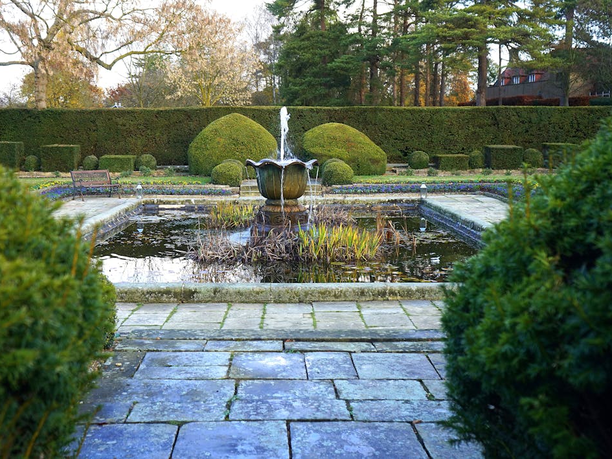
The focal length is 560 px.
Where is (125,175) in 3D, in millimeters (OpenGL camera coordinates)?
(-6201, 1851, -19032)

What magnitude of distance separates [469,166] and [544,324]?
20.3 metres

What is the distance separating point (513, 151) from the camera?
805 inches

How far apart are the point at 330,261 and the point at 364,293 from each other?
186 cm

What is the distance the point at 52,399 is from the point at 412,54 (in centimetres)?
2783

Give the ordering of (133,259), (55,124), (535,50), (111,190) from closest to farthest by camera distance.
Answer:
(133,259) → (111,190) → (55,124) → (535,50)

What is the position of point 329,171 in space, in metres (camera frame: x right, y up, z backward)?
(0.64, 1.64, -15.86)

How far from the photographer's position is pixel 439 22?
26.5 metres

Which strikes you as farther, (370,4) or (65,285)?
(370,4)

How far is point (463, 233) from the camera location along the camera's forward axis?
8939 millimetres

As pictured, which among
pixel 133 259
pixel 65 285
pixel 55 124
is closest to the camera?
pixel 65 285

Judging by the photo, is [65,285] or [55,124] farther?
[55,124]

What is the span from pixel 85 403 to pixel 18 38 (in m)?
23.3

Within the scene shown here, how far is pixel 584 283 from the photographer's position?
140 centimetres

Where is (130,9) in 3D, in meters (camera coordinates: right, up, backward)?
(-7.26, 9.10, -22.87)

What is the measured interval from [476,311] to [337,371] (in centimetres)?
161

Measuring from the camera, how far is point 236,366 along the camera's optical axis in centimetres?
336

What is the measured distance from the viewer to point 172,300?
5.18 metres

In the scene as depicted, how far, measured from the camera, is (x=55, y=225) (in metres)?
1.71

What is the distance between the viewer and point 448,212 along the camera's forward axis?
1018 centimetres

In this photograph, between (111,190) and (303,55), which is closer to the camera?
(111,190)

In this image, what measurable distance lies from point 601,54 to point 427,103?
10.4 metres

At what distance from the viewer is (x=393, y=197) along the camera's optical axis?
508 inches
